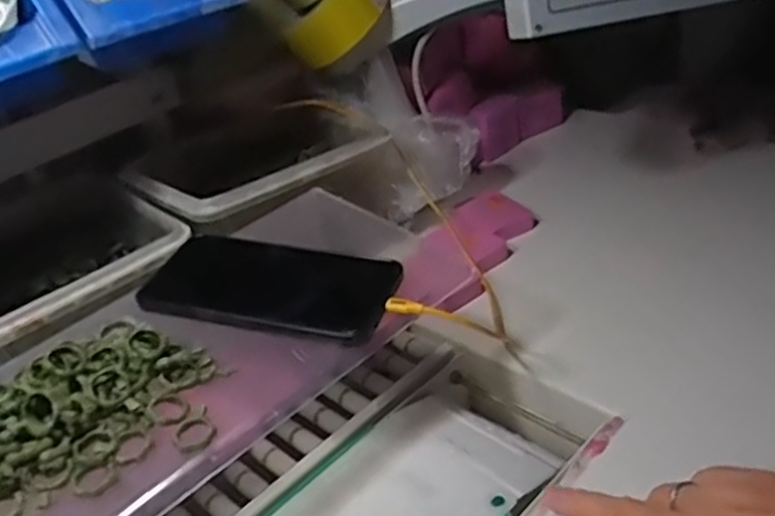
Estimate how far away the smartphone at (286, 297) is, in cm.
48.0
